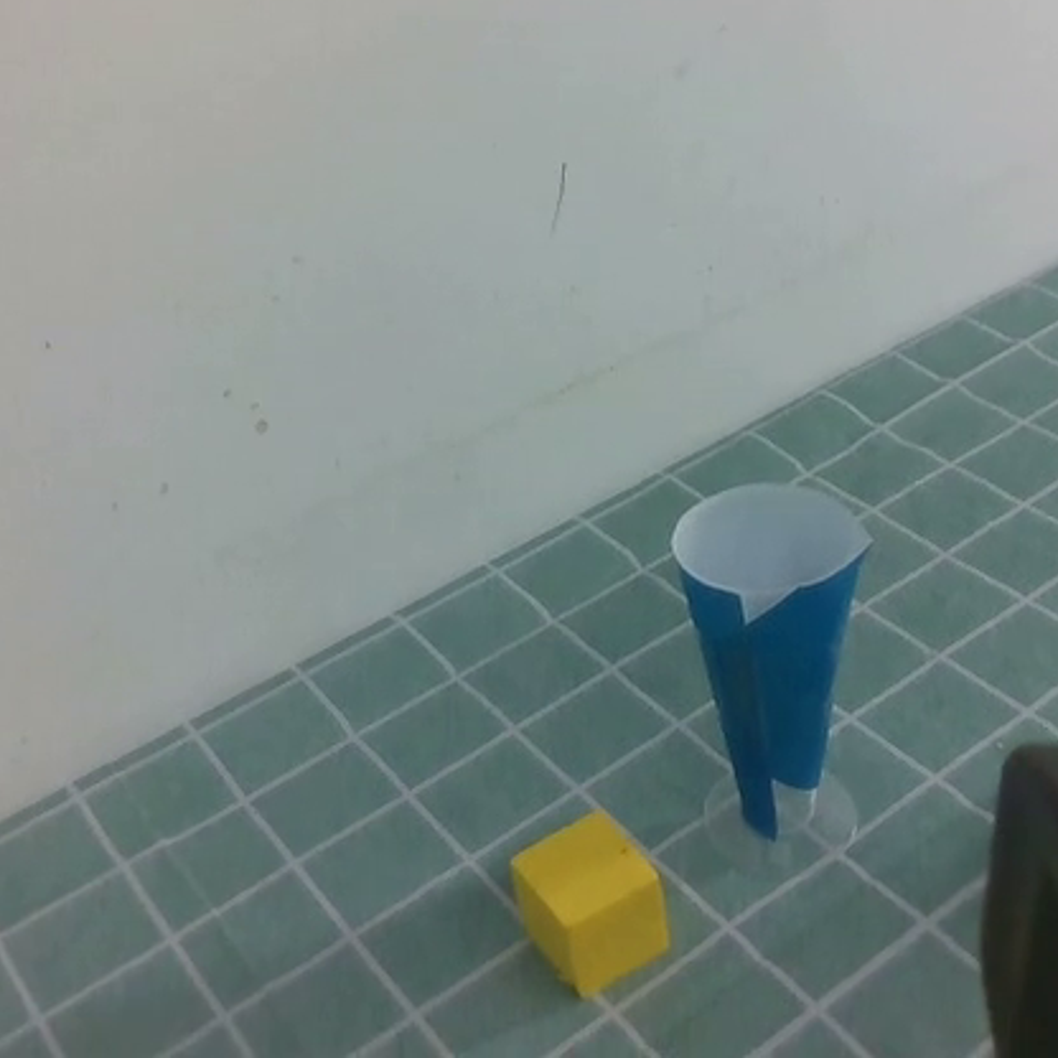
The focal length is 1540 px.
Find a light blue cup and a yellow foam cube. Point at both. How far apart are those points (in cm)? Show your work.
Light blue cup: pixel (769, 555), depth ≈ 49.3 cm
Yellow foam cube: pixel (583, 886), depth ≈ 49.6 cm
Difference across the image ≈ 12.1 cm
Depth difference = 49.6 - 49.3 = 0.3 cm
Total distance = √(difference across the image² + depth difference²) = √(12.1² + 0.3²) = 12.1 cm
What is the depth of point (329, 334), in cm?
61.0
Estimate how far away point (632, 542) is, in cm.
71.1
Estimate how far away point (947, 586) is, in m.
0.658
